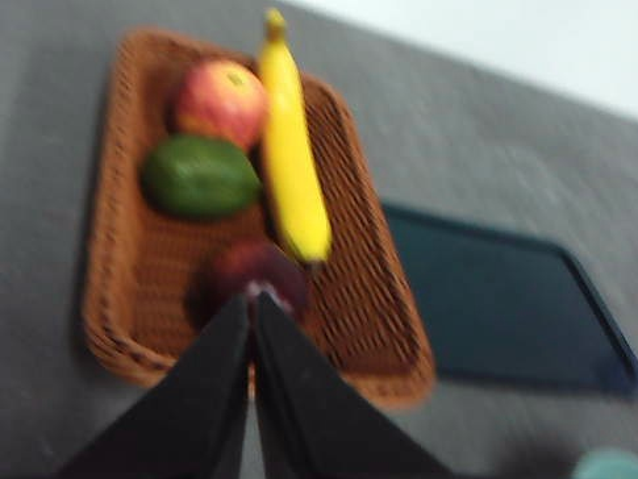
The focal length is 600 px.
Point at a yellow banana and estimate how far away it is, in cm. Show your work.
Pixel: (294, 153)
Opposite edges: (262, 142), (308, 133)
Apparent size = √((308 − 262)² + (142 − 133)²) = 47 px
Physical size ≈ 3.7 cm
Depth = focal length × physical size / apparent size = 600 × 3.7 / 47 = 47.2 cm
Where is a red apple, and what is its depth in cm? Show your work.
Pixel: (220, 101)
Opposite edges: (182, 87), (263, 114)
Apparent size = √((263 − 182)² + (114 − 87)²) = 85 px
Physical size ≈ 6.2 cm
Depth = focal length × physical size / apparent size = 600 × 6.2 / 85 = 43.8 cm
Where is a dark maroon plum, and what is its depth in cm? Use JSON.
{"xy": [259, 273], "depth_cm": 33.2}
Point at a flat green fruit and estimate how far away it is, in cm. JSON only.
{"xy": [200, 175], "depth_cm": 37.8}
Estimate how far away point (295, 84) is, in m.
0.469
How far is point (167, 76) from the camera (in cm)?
47.9
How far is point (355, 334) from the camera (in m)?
0.374
